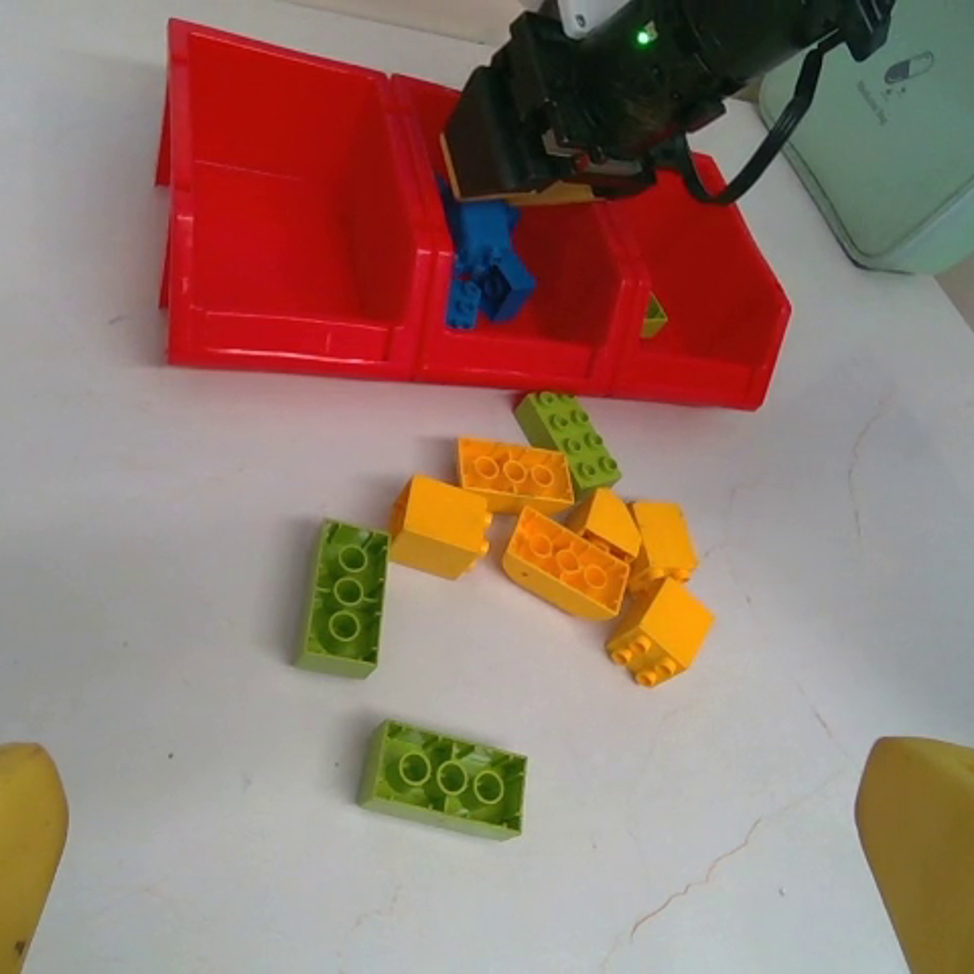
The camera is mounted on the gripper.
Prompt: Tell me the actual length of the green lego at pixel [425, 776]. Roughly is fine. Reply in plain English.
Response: The physical length of the green lego at pixel [425, 776] comes to roughly 66 mm.

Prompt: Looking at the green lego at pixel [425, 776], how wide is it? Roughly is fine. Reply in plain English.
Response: The width across the green lego at pixel [425, 776] works out to 34 mm.

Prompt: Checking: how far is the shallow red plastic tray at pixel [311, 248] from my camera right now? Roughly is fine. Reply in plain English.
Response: The shallow red plastic tray at pixel [311, 248] has a depth from the camera of 463 mm.

